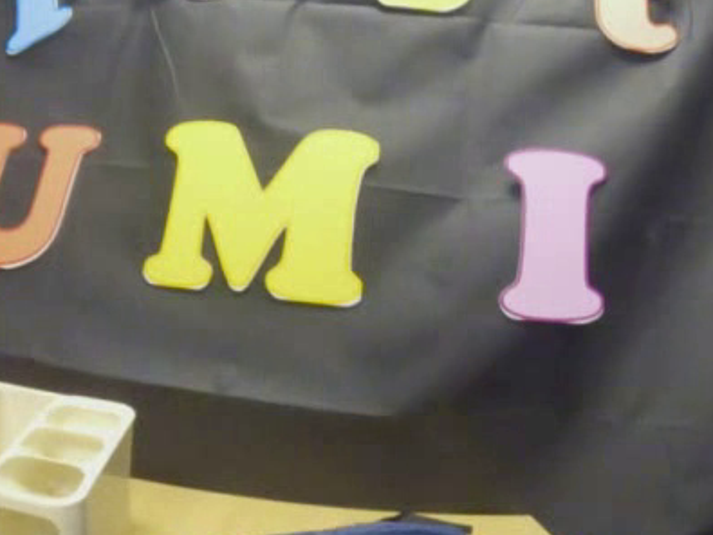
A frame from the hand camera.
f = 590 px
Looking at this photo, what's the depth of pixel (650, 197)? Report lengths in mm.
853 mm
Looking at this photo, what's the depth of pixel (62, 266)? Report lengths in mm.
896 mm
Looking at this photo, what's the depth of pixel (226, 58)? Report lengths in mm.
949 mm
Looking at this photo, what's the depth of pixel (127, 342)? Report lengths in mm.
871 mm
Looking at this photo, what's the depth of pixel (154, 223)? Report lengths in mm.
908 mm
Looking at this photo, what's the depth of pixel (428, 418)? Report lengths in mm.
845 mm
